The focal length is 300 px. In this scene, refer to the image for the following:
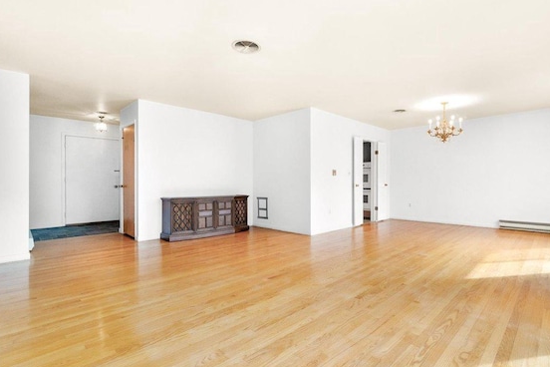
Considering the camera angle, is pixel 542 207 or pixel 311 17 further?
pixel 542 207

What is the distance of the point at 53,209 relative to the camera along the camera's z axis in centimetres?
738

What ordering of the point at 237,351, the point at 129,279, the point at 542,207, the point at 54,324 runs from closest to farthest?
the point at 237,351
the point at 54,324
the point at 129,279
the point at 542,207

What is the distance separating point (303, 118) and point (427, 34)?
341 centimetres

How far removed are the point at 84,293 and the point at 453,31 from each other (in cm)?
440

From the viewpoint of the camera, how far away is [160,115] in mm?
5953

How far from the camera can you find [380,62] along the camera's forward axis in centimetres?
369

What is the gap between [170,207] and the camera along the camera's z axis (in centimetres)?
562

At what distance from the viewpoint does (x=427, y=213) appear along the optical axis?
7.82 m

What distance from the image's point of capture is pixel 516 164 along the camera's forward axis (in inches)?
251

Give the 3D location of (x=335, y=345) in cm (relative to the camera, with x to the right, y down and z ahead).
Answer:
(40, 107, 196)

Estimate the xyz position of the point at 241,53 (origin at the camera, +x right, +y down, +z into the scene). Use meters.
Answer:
(-0.37, -1.49, 3.51)

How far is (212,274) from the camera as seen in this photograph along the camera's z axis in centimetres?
356

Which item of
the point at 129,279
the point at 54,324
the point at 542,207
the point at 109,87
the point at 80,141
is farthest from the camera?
the point at 80,141

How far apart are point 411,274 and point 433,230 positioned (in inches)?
140

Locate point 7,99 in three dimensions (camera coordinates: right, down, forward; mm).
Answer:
(-3565, -1124, 4279)

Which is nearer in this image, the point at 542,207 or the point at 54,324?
the point at 54,324

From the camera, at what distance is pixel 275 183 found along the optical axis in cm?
691

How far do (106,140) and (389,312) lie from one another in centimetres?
813

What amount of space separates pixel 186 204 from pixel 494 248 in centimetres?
534

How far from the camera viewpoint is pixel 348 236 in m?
5.81

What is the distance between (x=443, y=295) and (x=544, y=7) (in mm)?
2646

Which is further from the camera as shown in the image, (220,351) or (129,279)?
(129,279)
